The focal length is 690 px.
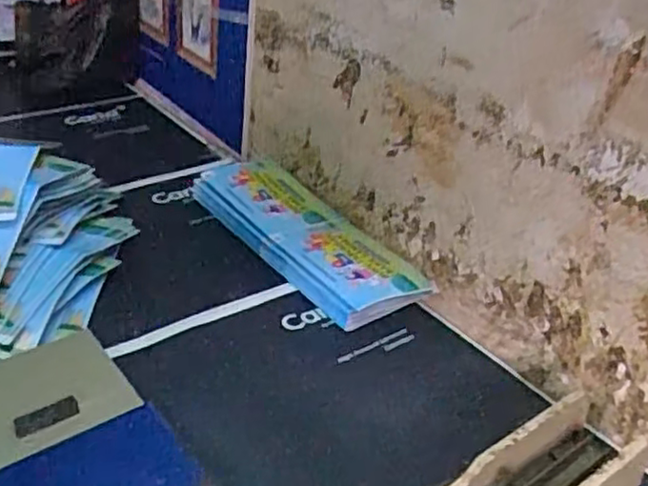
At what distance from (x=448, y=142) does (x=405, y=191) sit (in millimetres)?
90

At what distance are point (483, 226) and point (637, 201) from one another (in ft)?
0.527

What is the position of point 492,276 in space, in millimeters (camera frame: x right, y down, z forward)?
(164, 33, 677)

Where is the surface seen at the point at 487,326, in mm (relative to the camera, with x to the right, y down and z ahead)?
(163, 83, 695)

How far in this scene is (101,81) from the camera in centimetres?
121.2

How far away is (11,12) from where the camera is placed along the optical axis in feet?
4.021

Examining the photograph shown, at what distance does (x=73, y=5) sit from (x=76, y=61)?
0.096 m

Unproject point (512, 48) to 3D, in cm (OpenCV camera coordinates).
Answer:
(16.3, -16.9, 60.2)

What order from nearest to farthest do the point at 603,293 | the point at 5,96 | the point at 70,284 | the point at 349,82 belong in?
the point at 603,293, the point at 70,284, the point at 349,82, the point at 5,96

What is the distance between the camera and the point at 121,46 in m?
1.173

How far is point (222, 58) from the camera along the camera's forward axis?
1.047m

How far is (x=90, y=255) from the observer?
68.2cm

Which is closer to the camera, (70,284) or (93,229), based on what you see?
(70,284)

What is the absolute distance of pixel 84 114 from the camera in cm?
109.6

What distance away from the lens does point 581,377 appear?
615 millimetres

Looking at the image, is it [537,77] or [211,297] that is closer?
[537,77]

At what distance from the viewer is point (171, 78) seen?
114.2cm

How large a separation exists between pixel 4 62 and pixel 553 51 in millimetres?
1055

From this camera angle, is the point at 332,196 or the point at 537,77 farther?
the point at 332,196

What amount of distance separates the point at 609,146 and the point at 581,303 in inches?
5.45

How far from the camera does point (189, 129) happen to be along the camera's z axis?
1054 millimetres

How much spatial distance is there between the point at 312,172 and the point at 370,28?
0.202 metres

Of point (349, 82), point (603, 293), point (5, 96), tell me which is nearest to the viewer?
point (603, 293)
